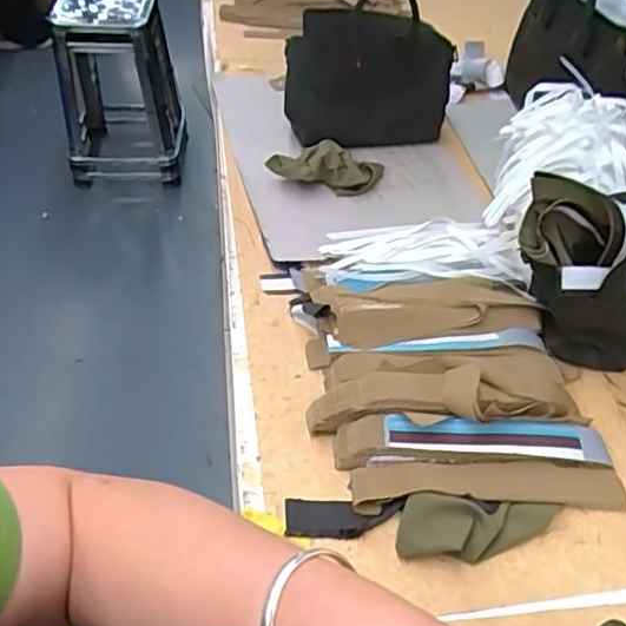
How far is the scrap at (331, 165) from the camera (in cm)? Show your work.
Endpoints: (272, 154), (378, 182)
Actual size ≈ 16.9 cm
Size in the image = √((378 − 272)² + (182 − 154)²) = 110 px
Focal length ≈ 660 px
Distance = focal length × actual size ÷ size in the image = 660 × 16.9 ÷ 110 = 101.4 cm
